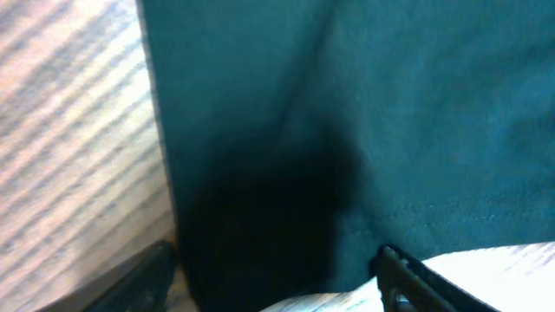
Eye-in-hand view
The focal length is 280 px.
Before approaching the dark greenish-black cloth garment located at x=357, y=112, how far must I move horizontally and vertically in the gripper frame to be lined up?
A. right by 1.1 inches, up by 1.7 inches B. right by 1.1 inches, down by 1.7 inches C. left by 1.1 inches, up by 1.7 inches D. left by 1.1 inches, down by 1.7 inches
A. right by 1.1 inches, up by 1.7 inches
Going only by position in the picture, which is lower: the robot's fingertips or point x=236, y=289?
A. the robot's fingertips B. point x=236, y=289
B. point x=236, y=289
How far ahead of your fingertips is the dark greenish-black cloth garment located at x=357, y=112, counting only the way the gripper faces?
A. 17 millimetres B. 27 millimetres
B. 27 millimetres
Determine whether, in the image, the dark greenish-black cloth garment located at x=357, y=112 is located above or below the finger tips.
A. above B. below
A. above
